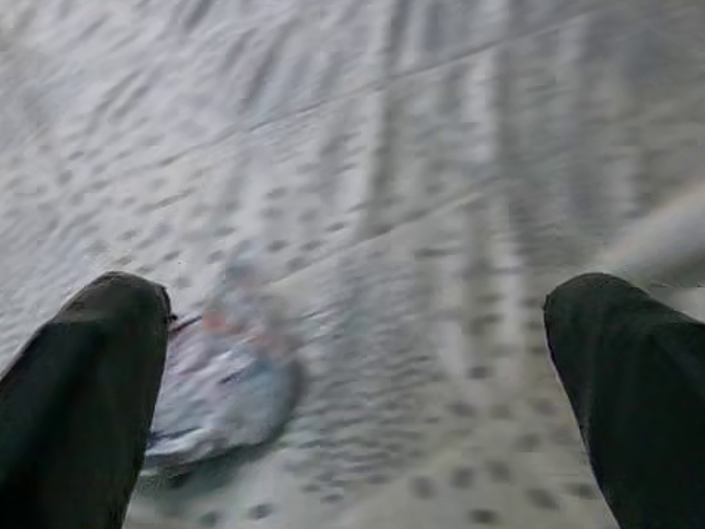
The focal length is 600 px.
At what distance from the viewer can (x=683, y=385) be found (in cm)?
7.0

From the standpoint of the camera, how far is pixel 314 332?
256 millimetres

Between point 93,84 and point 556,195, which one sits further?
point 93,84

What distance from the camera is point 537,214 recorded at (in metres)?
0.307

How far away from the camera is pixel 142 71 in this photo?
36.7 cm

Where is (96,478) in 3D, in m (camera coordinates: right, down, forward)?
(-0.031, 0.026, 0.071)

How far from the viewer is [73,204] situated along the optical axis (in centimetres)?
29.6

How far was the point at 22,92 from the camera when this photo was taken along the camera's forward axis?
35.0 cm

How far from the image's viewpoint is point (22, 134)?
326 millimetres

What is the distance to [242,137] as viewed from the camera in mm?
332

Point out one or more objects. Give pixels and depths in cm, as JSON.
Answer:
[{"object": "wad", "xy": [216, 383], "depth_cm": 21.5}]

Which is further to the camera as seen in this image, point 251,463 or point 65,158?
point 65,158

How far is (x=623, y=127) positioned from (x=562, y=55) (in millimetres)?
75

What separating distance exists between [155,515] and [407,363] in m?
0.111

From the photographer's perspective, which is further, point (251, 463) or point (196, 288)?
point (196, 288)

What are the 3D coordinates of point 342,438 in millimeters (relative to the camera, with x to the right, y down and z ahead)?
(-4, 66, 228)

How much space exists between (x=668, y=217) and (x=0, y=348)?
0.883 feet

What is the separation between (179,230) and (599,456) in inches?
9.28
